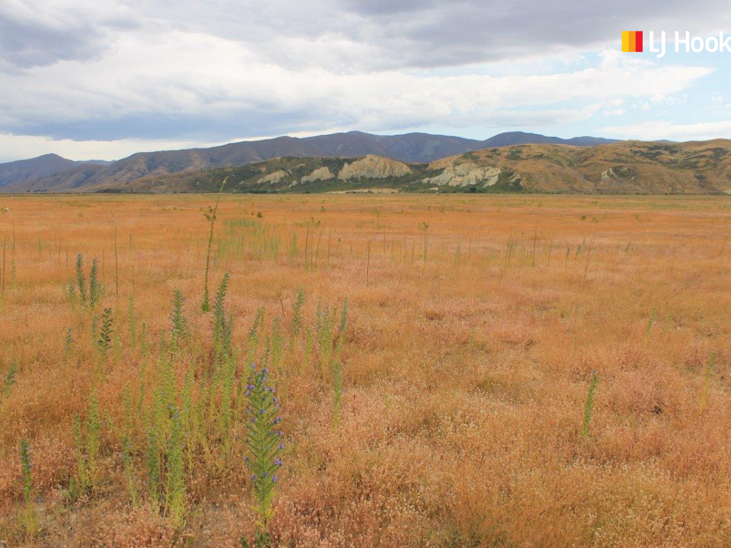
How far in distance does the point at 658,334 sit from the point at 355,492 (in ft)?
23.0

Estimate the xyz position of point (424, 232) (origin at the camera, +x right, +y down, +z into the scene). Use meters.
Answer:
(3.68, -2.58, 25.62)

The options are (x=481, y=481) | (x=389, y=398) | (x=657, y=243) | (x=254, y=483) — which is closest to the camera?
(x=254, y=483)

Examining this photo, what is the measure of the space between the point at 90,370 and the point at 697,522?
674 cm

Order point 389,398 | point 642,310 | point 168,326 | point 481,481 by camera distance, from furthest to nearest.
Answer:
1. point 642,310
2. point 168,326
3. point 389,398
4. point 481,481

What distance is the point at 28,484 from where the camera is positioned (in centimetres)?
308

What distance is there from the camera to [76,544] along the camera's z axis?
3055 mm

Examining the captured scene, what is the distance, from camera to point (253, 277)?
11.8 metres

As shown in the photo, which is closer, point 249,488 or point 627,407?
point 249,488

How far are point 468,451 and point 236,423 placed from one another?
2331 millimetres

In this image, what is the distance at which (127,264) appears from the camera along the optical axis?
1356 centimetres

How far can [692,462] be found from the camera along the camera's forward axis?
3.85 metres

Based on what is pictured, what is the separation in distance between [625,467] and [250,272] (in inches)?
430

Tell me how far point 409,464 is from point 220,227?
23.7 m

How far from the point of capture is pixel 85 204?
177 ft

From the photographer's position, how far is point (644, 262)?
50.9ft

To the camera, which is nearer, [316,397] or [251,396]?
[251,396]

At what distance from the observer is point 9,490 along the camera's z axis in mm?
3519

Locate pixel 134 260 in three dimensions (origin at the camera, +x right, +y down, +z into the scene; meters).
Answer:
(-7.81, -0.45, 14.28)

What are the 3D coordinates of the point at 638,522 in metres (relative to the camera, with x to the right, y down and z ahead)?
(2.07, 1.89, 3.07)

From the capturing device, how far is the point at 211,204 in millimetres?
58734

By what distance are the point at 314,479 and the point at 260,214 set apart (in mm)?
29820

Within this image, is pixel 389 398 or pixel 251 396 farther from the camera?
pixel 389 398
